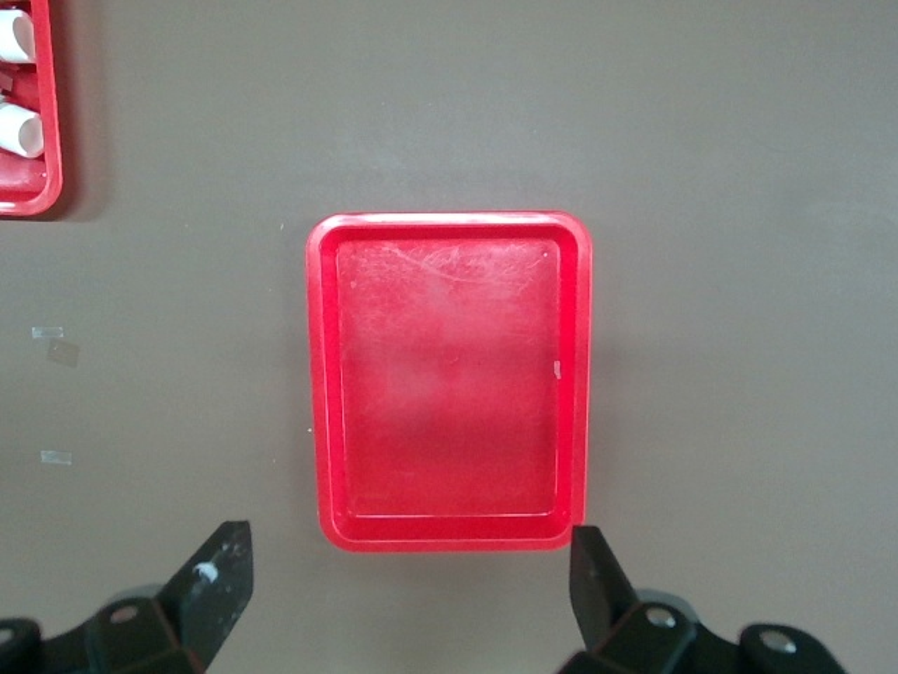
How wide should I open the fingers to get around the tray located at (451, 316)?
26.8 cm
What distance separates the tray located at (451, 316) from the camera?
54.2 cm
